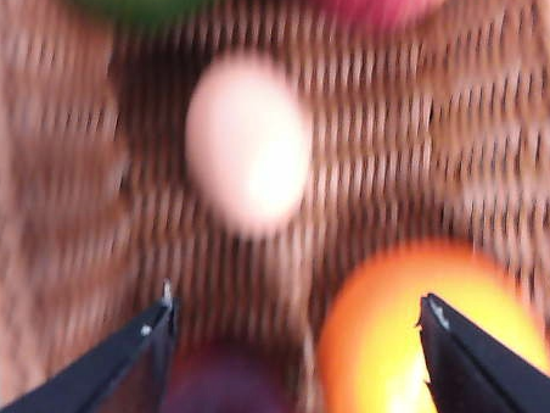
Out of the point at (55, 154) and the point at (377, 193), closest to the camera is the point at (55, 154).
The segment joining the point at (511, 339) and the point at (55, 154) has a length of 6.2 inches.
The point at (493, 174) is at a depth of 8.3 inches.
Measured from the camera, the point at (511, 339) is 6.8 inches away.
